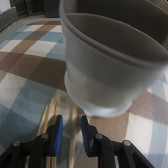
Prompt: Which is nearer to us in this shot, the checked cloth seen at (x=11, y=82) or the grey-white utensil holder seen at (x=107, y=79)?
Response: The grey-white utensil holder.

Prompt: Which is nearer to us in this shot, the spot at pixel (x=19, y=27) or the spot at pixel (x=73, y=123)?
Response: The spot at pixel (x=73, y=123).

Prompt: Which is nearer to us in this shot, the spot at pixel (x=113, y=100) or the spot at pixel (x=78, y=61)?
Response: The spot at pixel (x=78, y=61).

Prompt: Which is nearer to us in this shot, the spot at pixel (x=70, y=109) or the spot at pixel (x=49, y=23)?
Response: The spot at pixel (x=70, y=109).

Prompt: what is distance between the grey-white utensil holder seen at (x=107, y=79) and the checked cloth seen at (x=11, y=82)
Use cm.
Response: 17.1 cm.

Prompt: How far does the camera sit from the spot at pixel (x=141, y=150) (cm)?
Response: 10.4 cm.

